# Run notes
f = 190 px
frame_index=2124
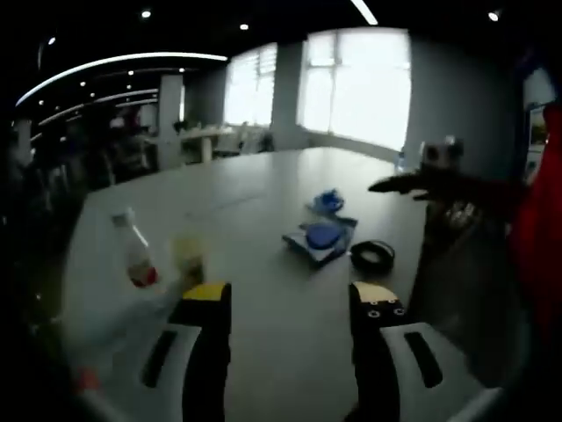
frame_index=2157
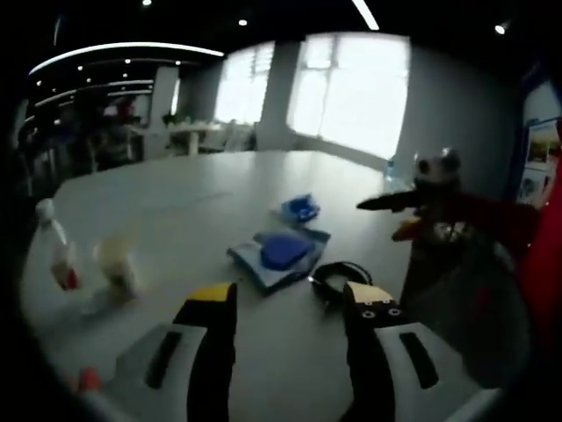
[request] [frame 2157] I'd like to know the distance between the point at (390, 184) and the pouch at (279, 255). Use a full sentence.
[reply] The segment joining the point at (390, 184) and the pouch at (279, 255) has a length of 126cm.
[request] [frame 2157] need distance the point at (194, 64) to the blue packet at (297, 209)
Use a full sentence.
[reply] The direct distance between the point at (194, 64) and the blue packet at (297, 209) works out to 563cm.
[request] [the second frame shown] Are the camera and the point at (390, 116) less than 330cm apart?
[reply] yep
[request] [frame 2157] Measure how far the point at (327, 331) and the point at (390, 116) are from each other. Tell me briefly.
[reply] The point at (327, 331) and the point at (390, 116) are 239cm apart.
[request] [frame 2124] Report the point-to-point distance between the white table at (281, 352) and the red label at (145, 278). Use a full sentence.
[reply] A string stretched from the white table at (281, 352) to the red label at (145, 278) would measure 22cm.
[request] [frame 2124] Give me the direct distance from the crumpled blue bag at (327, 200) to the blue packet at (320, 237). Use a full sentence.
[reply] The segment joining the crumpled blue bag at (327, 200) and the blue packet at (320, 237) has a length of 22cm.
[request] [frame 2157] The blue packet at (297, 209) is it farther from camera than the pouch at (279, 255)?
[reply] yep
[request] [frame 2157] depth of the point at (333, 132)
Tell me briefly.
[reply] The camera depth at the point at (333, 132) is 240cm.
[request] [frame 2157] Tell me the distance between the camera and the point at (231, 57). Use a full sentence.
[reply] The camera sees the point at (231, 57) at a depth of 323cm.
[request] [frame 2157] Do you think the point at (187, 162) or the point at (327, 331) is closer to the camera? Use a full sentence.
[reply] Of the point at (327, 331) and the point at (187, 162), the one nearer the lens is the point at (327, 331).
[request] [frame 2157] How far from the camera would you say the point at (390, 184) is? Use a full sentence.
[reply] The camera sees the point at (390, 184) at a depth of 129cm.
